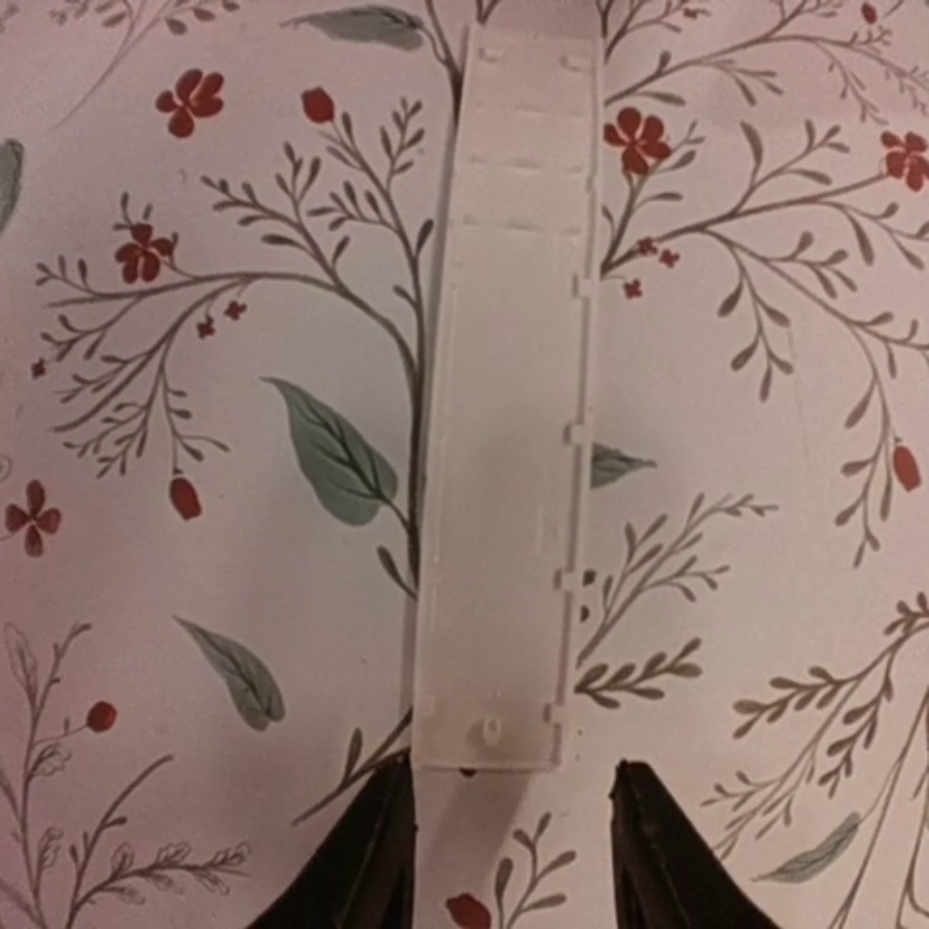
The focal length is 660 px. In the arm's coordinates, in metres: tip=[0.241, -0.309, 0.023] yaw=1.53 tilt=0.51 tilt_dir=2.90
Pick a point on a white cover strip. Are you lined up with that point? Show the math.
White cover strip: pixel (502, 388)
Spot straight below the gripper: (502, 739)
Error right in the image ~ 0.000 m
Error up in the image ~ 0.065 m
Image right, in the arm's axes = (cos(yaw), sin(yaw)) = (cos(1.53), sin(1.53)) = (0.041, 0.999)
Image up, in the arm's axes = (-sin(yaw), cos(yaw)) = (-0.999, 0.041)
Move = error right * image right + error up * image up = 0.000 * (0.041, 0.999) + 0.065 * (-0.999, 0.041) = (-0.065, 0.003) m
Goal = tip + move = (0.241, -0.309) + (-0.065, 0.003) = (0.176, -0.306) m
Length of the move = sqrt((-0.065)**2 + 0.003**2) = 0.065 m
Lined up (within 0.02 m)? 0.065 >= 0.02, so no
